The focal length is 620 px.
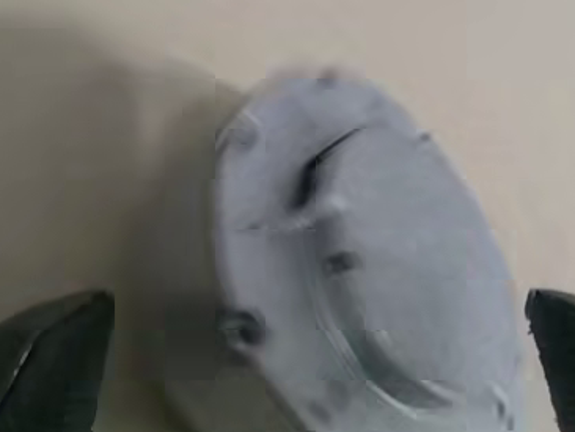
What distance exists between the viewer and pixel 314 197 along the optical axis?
0.108 metres

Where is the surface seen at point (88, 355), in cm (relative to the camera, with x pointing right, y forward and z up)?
(-2.9, 8.8, -2.0)

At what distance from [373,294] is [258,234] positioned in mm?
22

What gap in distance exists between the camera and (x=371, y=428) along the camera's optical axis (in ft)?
0.327

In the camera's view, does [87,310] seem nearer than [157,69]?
Yes

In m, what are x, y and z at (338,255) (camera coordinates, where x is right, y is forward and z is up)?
(0.008, 0.103, -0.007)

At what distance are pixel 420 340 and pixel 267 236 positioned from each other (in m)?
0.032

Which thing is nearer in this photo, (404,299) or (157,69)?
(404,299)

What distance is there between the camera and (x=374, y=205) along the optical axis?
11.4cm

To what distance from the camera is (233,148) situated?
0.343 feet

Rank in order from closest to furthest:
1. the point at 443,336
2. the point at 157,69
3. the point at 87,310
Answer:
the point at 87,310
the point at 443,336
the point at 157,69

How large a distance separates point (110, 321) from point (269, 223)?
0.030m

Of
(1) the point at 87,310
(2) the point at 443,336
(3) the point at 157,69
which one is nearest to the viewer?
(1) the point at 87,310

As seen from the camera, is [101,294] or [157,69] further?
[157,69]

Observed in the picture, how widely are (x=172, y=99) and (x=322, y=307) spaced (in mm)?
74

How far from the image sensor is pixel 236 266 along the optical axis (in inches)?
3.73

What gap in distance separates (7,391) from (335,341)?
5.3cm

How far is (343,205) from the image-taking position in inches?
4.28

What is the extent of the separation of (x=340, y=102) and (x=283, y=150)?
0.079 feet

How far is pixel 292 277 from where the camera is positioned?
0.100 m

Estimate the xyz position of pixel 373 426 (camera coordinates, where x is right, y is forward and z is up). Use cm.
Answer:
(1.4, 10.0, -3.5)

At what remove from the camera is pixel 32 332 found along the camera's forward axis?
0.237 feet

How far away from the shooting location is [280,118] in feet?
0.379
